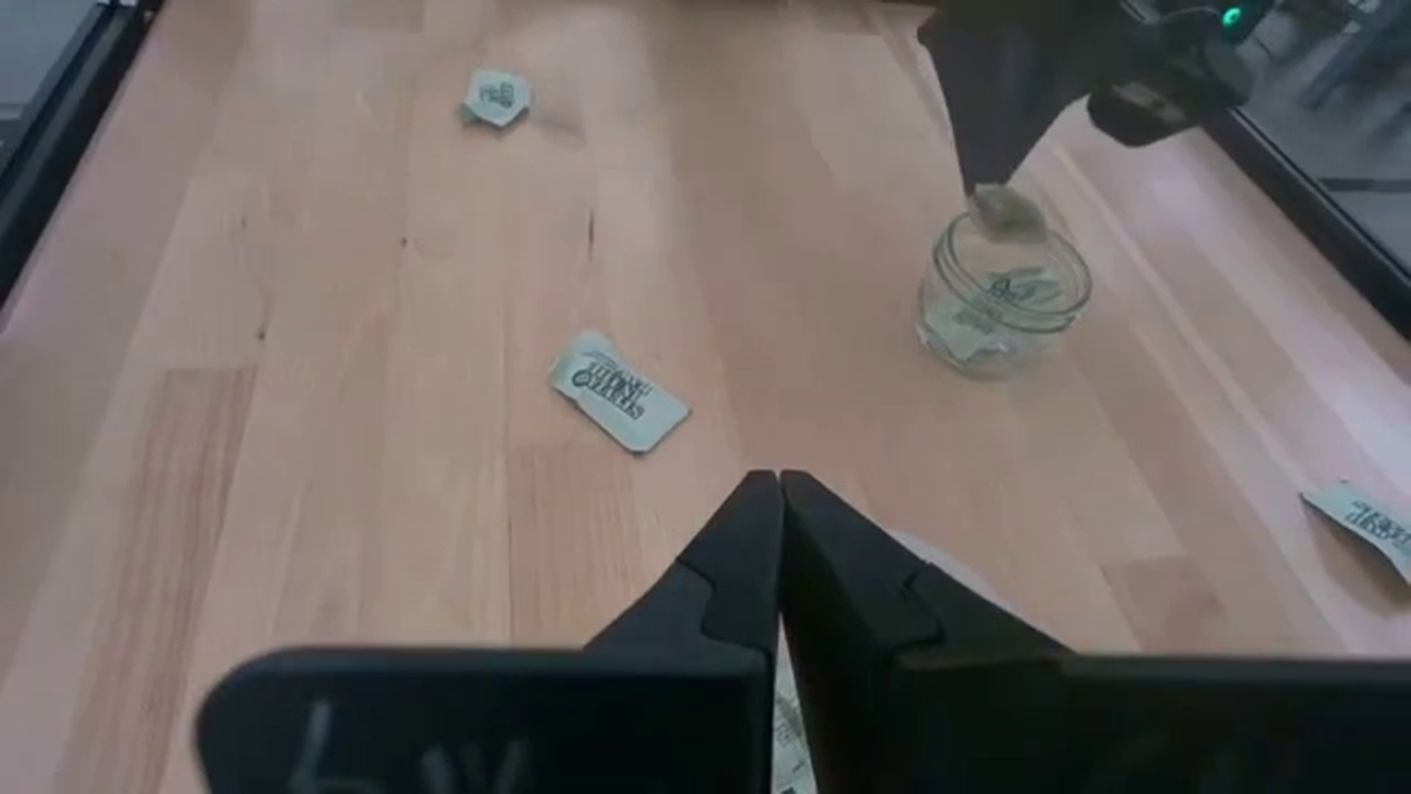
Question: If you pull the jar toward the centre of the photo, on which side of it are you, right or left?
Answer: Left.

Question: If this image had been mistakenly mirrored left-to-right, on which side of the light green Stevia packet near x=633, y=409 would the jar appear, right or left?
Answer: Left.

